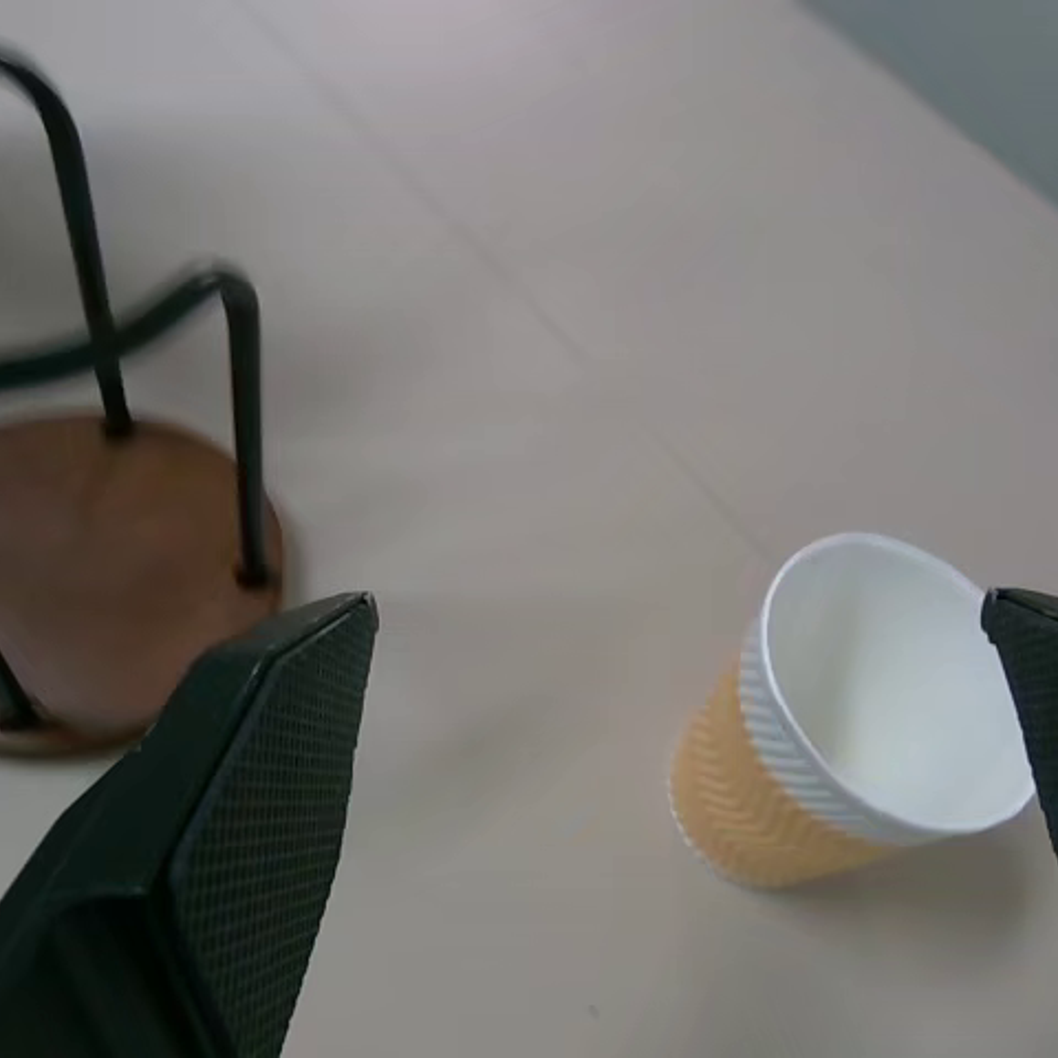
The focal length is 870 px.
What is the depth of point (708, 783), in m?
0.23
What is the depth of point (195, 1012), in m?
0.06
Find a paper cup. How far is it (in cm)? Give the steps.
Location: (856, 739)
Edge pixels: (788, 563), (872, 860)
Size in the image = √((872 - 788)² + (860 - 563)²) = 309 px
Physical size ≈ 7.3 cm
Depth = focal length × physical size / size in the image = 870 × 7.3 / 309 = 20.6 cm
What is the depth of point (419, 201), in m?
0.37
